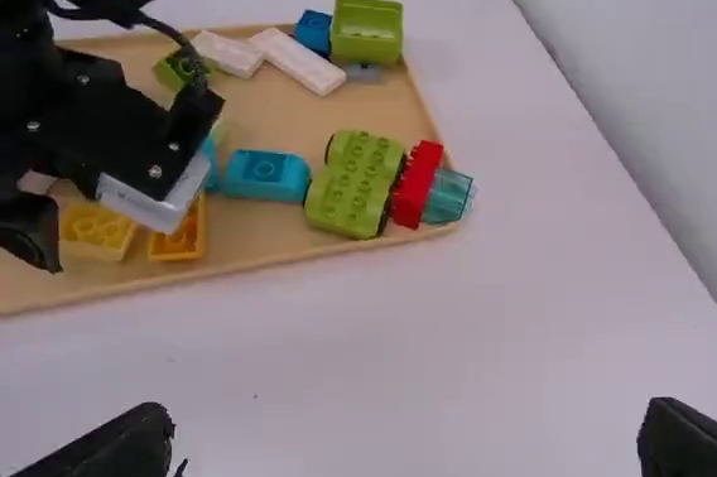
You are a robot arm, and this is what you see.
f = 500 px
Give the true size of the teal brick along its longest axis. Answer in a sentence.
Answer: Tip to tip, the teal brick measures about 6.1 cm.
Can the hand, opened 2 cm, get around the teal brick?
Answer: no
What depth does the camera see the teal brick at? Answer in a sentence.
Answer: In camera coordinates, the teal brick has a depth of 36.7 cm.
